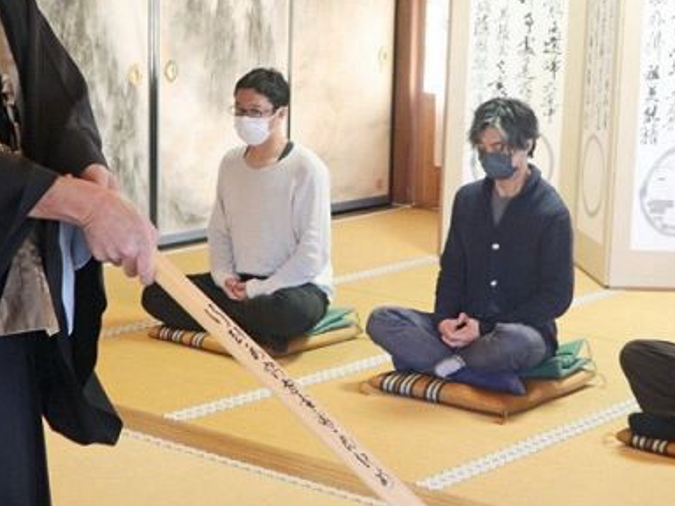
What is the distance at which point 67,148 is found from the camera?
2.63m

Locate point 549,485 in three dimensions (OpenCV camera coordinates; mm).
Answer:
(579, 637, 4524)

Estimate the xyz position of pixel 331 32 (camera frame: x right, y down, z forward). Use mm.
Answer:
(-31, -1145, 8632)

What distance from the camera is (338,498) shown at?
4.34m

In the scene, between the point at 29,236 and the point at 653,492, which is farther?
the point at 653,492

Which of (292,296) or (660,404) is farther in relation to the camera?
(292,296)

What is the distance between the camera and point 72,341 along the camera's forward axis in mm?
2745

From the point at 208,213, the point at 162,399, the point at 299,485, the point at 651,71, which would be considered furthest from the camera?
the point at 208,213

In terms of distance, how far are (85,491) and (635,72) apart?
3461 millimetres

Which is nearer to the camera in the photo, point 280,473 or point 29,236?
point 29,236

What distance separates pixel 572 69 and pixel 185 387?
2.79 meters

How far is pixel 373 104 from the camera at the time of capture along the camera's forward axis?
29.5 feet

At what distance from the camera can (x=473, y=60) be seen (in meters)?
7.55

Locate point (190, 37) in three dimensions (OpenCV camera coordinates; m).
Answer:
(-0.70, -1.03, 7.94)

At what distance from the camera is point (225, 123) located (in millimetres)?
8261

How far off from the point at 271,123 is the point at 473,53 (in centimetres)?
179

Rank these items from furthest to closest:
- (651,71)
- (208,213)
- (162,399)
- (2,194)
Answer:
(208,213), (651,71), (162,399), (2,194)

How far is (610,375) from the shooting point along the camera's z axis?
18.8 ft

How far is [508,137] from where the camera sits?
5.37 m

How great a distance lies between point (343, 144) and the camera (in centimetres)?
880

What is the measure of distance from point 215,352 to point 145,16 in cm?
228

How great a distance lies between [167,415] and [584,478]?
4.37 feet

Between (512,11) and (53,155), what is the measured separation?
200 inches
